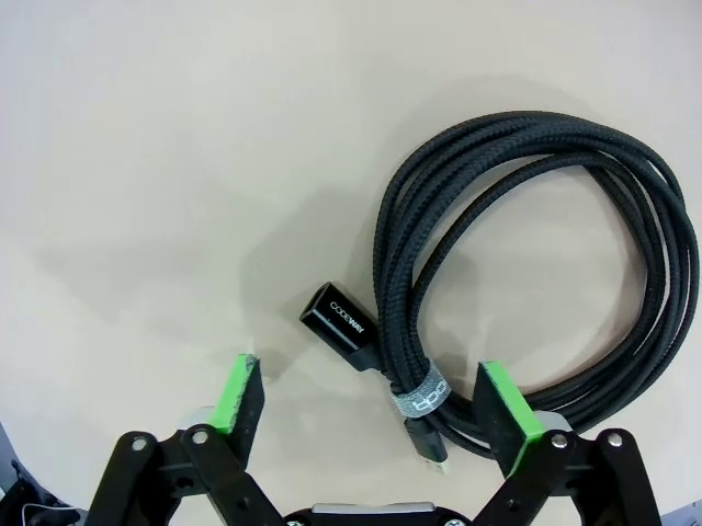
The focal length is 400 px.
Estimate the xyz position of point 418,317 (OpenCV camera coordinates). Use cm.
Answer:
(2.4, 1.6, 14.5)

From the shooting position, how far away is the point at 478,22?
0.369 ft

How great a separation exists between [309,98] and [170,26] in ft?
0.207

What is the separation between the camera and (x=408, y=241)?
4.77 inches

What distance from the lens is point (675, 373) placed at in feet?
0.493

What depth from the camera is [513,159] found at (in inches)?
4.84

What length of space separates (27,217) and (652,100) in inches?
10.88

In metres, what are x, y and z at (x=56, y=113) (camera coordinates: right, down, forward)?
(-0.127, -0.069, 0.126)

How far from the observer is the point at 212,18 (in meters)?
0.116

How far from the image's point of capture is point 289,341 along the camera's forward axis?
151 mm

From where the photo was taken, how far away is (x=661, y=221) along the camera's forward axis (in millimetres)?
116

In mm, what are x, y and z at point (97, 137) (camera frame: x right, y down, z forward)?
(-102, -55, 130)

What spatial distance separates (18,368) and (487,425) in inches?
9.72

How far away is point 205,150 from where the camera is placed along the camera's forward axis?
13.1 cm

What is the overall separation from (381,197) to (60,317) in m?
0.160

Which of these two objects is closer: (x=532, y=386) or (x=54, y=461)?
(x=532, y=386)

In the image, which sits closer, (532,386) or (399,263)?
(399,263)

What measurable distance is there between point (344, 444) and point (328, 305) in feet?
0.240

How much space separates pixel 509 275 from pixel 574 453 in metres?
0.071

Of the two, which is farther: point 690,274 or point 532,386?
point 532,386

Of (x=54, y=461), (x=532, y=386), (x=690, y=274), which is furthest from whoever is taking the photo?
(x=54, y=461)

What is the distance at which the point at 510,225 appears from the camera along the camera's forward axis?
0.134 metres

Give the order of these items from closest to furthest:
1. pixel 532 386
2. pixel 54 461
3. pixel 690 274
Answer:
pixel 690 274
pixel 532 386
pixel 54 461
